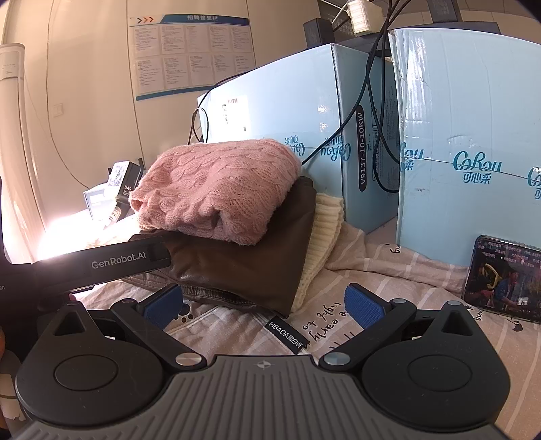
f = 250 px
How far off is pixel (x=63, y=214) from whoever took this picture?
1.44 m
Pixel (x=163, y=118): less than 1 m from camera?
no
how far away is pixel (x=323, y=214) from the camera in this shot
0.30 m
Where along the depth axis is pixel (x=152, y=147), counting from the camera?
1.75 m
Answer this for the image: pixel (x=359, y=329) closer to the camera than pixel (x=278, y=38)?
yes
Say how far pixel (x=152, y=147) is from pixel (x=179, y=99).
0.45 m
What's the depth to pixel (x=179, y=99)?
1.77 m
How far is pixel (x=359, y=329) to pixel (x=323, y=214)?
0.15 m
